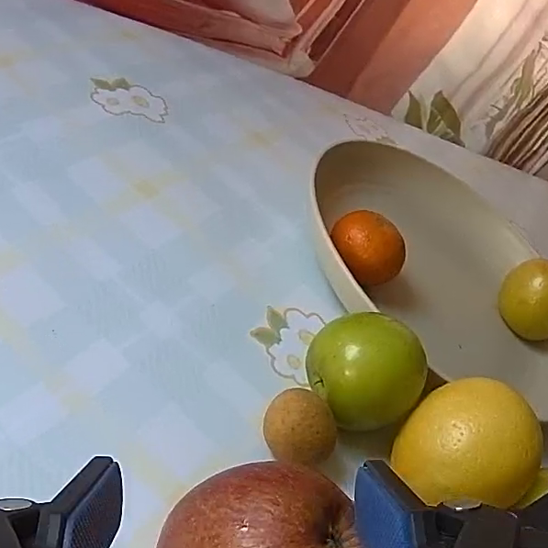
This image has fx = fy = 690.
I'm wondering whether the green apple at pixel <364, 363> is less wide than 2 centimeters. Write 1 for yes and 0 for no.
0
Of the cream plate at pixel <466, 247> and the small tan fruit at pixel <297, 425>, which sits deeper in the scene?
The cream plate.
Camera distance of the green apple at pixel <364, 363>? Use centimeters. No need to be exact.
25 centimeters.
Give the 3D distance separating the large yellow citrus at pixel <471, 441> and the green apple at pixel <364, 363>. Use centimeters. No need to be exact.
5 centimeters.
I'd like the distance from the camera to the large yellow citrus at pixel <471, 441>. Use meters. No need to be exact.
0.23 meters.
